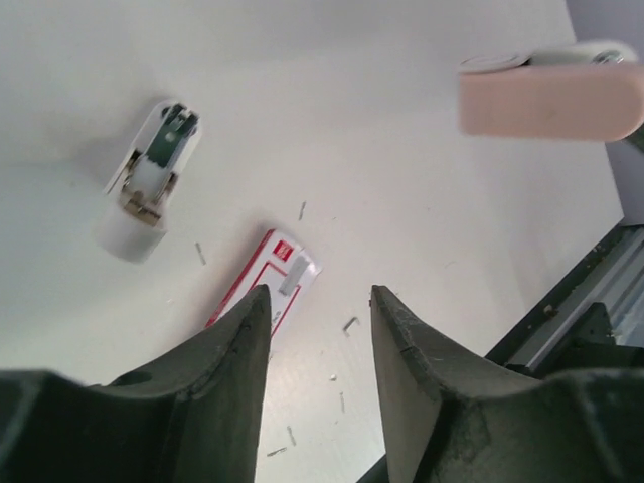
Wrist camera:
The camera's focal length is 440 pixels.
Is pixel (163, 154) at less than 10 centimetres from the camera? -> no
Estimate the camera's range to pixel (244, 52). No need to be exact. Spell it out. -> twenty-six centimetres
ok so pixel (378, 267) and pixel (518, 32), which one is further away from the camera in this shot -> pixel (518, 32)
